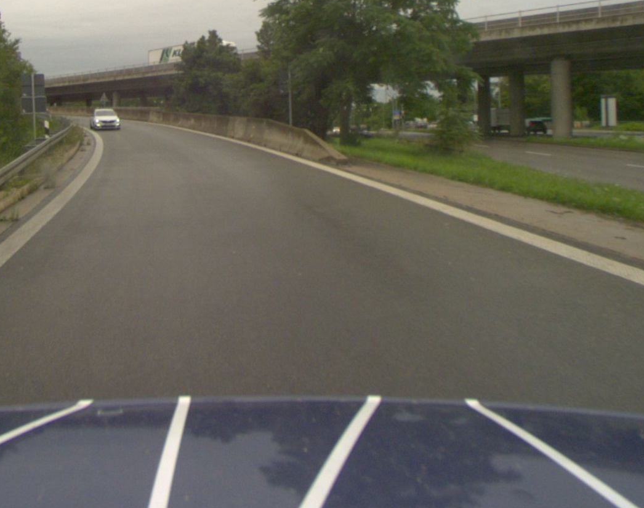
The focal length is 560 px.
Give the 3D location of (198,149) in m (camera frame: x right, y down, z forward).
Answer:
(-4.73, -3.85, 20.86)

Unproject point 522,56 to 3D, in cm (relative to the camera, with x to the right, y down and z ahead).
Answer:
(1453, -1483, 4434)

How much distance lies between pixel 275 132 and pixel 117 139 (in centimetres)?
1058

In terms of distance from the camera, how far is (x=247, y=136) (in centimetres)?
2405

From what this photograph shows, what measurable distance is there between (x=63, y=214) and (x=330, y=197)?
15.3ft

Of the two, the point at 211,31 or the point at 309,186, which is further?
the point at 211,31

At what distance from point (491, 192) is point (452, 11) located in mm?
11624

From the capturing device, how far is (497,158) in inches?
877

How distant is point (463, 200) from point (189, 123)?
28.3m

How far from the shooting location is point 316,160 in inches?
617

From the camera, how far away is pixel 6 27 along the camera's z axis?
21923 mm

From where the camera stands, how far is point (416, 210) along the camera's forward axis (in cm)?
922

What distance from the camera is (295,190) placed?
11.1m

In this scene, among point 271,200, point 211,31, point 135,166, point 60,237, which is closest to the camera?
point 60,237

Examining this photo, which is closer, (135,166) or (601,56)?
(135,166)

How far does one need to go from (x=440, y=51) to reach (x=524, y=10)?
23.9 meters

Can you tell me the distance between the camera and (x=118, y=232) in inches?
299

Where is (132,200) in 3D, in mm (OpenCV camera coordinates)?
(-3574, -915, 10199)

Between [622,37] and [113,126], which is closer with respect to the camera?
[113,126]

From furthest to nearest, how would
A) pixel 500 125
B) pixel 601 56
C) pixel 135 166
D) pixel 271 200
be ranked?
pixel 500 125, pixel 601 56, pixel 135 166, pixel 271 200

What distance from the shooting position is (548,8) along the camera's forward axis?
3940cm

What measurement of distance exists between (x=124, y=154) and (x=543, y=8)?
32.3m

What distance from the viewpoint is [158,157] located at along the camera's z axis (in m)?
17.9
